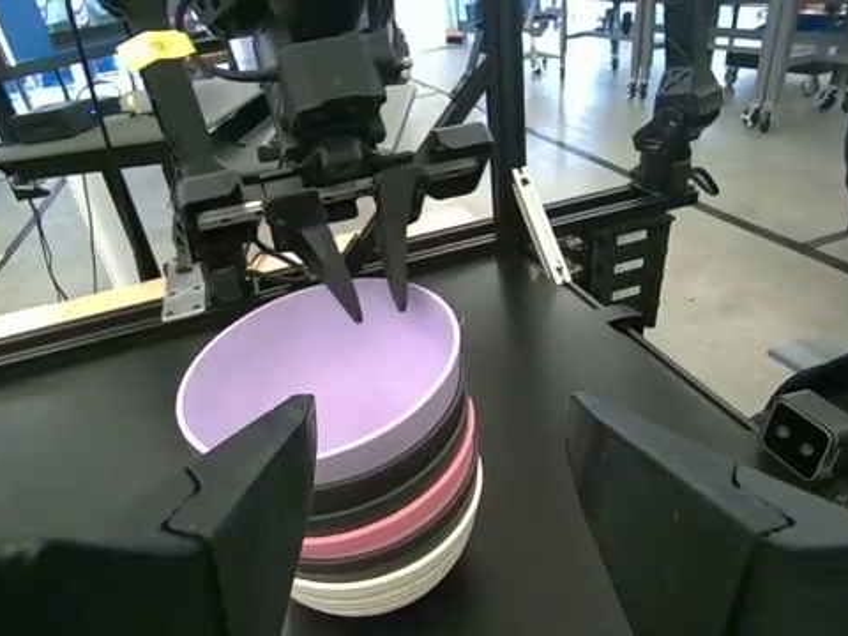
(1) lateral delta fingertips to the hollow at (x=336, y=378)
Give it in inches. Just the number. Use signs: + is left.
Solution: 1.8
(2) How far ahead of your fingertips is the hollow at (x=336, y=378), counting only the way the gripper faces? Give it in inches. Just the number.
Solution: 9.0
